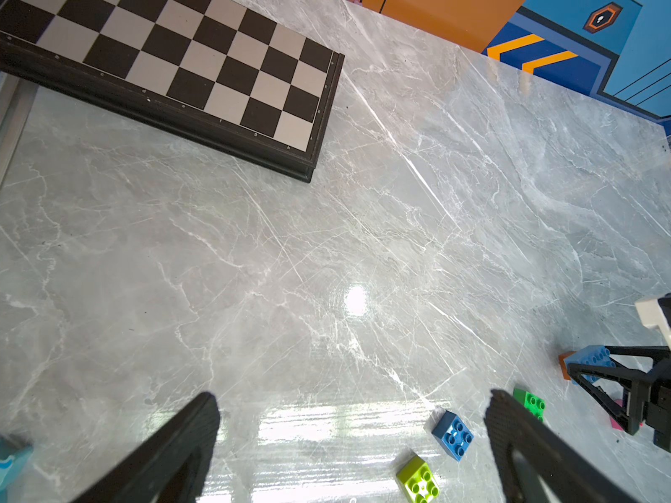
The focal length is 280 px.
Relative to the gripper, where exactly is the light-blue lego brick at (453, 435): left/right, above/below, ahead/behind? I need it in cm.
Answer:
right 11.1 cm, down 22.9 cm, forward 12.9 cm
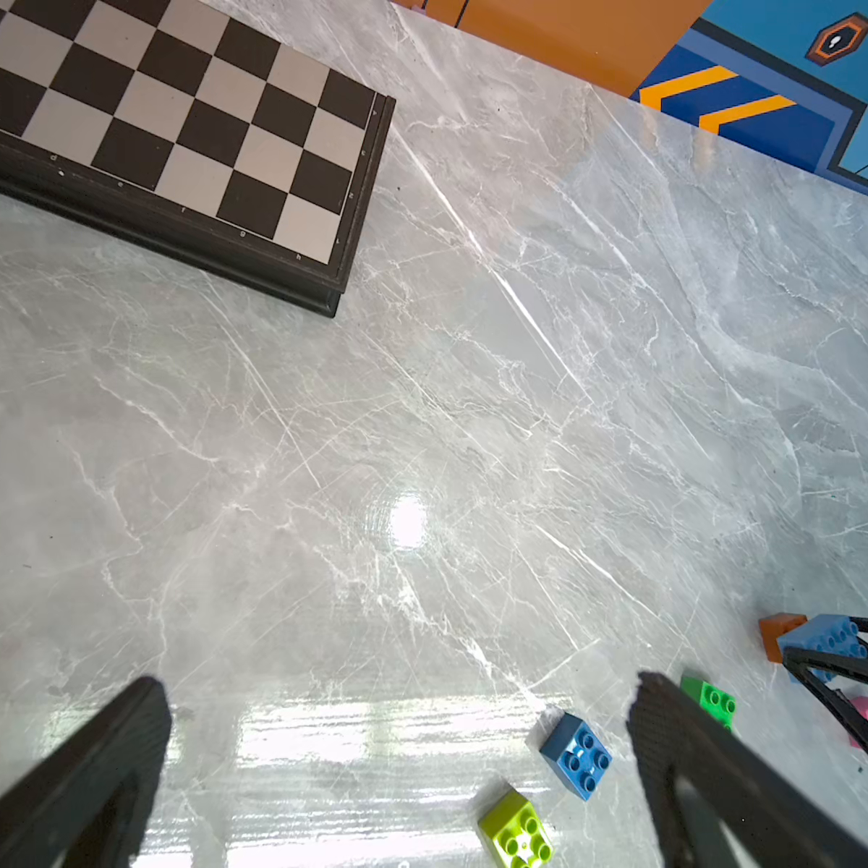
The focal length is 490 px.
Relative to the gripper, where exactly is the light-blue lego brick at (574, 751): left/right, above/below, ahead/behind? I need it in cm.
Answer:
right 11.2 cm, down 23.1 cm, forward 13.0 cm
